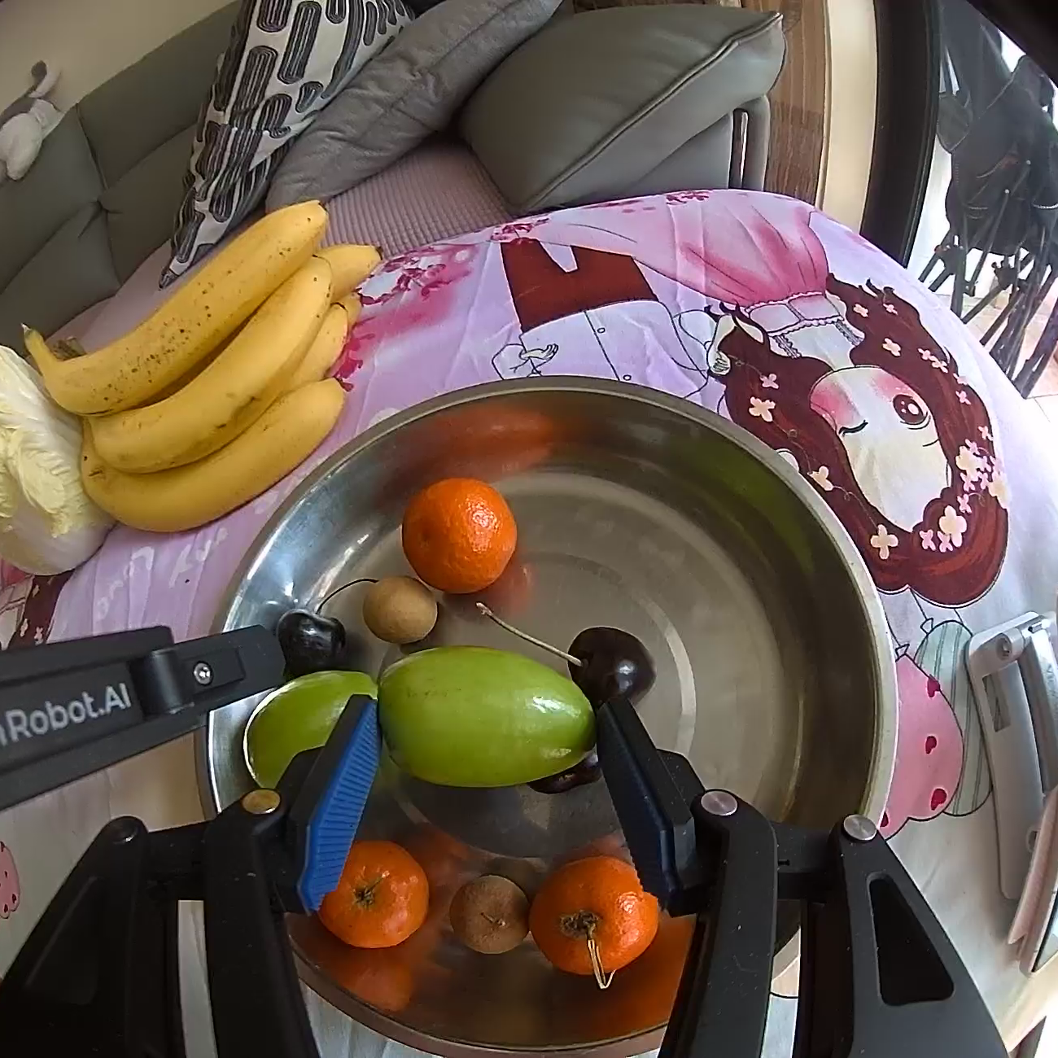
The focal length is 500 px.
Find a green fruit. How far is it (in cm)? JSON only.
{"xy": [463, 714], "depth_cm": 11.3}
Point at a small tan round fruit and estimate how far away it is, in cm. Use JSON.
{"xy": [490, 909], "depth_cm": 12.2}
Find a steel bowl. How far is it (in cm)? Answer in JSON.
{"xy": [666, 526], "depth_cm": 17.8}
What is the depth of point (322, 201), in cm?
39.5
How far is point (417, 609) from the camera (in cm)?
17.2
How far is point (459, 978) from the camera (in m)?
0.123
